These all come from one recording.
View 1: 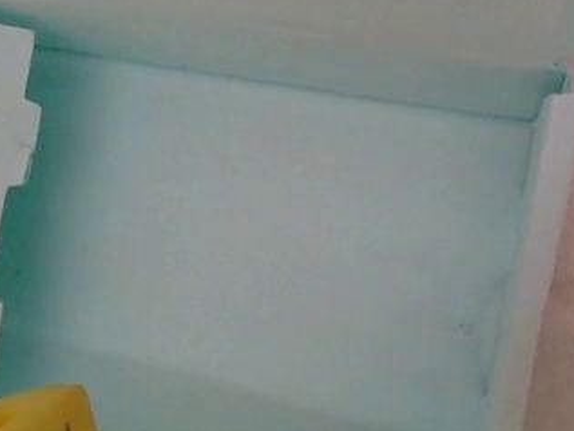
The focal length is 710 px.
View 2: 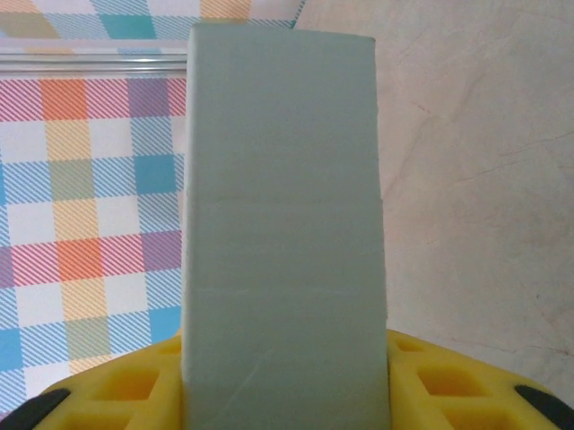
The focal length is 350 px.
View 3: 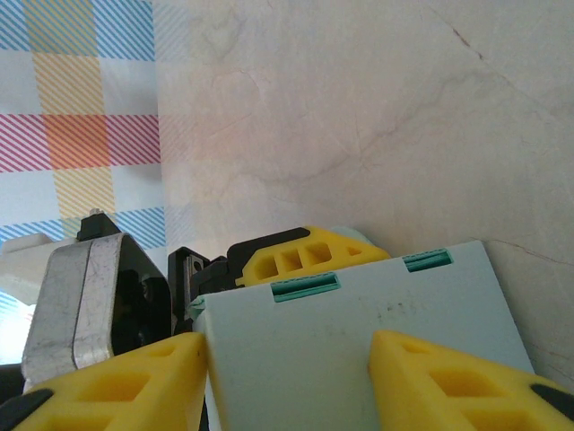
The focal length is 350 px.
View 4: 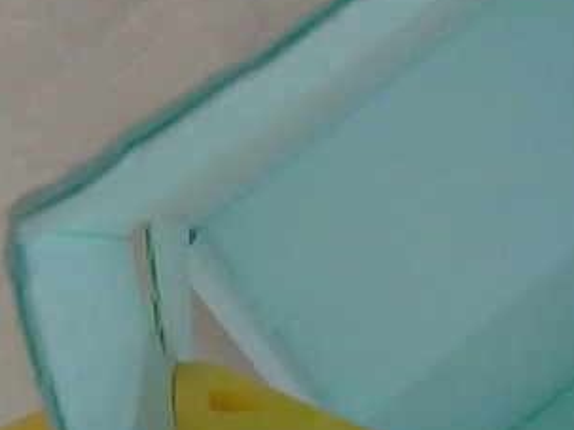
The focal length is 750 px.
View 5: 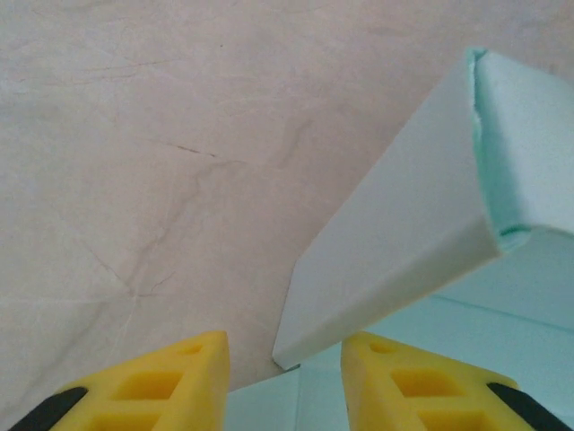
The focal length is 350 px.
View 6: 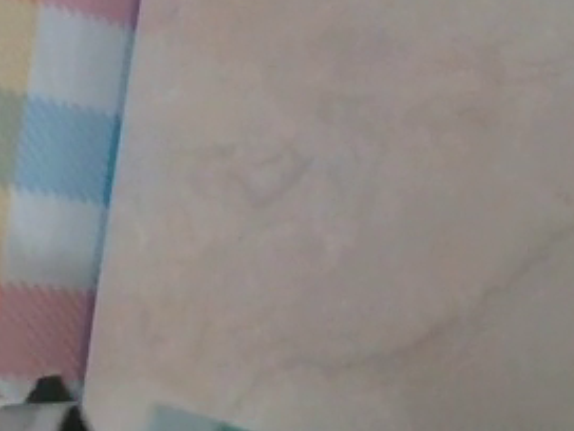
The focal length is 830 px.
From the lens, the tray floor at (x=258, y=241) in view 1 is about 177 millimetres away.
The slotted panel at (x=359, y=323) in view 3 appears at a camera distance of 101 millimetres.
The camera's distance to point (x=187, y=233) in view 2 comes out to 70 millimetres.
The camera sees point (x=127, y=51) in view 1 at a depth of 178 millimetres.
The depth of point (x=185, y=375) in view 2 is 68 millimetres.
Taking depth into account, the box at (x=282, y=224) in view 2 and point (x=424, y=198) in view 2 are 267 millimetres apart.
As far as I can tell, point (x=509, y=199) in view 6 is 348 millimetres from the camera.
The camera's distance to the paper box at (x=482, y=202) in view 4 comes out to 224 millimetres.
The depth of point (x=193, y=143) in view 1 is 183 millimetres.
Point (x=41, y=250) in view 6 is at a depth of 792 millimetres.
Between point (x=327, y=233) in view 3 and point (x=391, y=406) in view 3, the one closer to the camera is point (x=391, y=406) in view 3.
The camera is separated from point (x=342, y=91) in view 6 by 468 millimetres.
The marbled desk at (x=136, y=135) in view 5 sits 155 millimetres from the camera.
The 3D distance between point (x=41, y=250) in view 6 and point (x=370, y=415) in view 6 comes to 478 millimetres.
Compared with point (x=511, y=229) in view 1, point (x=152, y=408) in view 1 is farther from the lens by 27 millimetres.
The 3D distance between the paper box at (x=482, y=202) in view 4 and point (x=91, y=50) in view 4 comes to 120 millimetres.
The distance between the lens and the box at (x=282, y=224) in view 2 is 71 millimetres.
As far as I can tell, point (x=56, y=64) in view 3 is 525 millimetres from the camera.
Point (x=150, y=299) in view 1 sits 186 millimetres from the camera.
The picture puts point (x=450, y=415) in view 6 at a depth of 357 millimetres.
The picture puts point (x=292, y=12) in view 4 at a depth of 218 millimetres.
